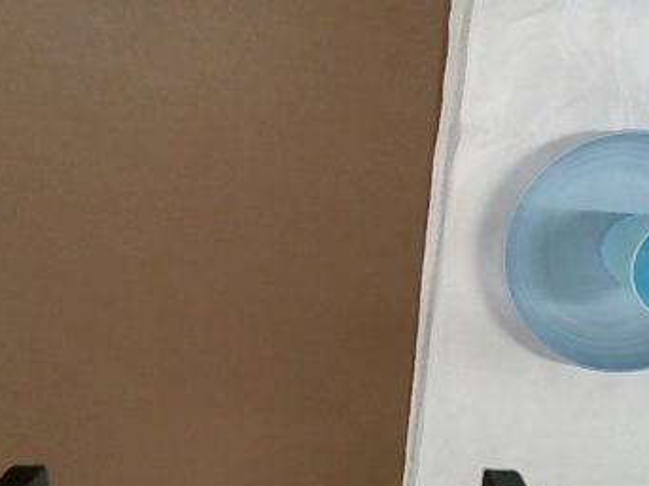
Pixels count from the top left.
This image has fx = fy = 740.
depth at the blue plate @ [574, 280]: 0.61 m
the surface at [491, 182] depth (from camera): 0.60 m
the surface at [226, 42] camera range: 0.59 m
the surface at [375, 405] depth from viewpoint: 0.64 m
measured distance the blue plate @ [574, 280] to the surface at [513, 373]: 0.09 m
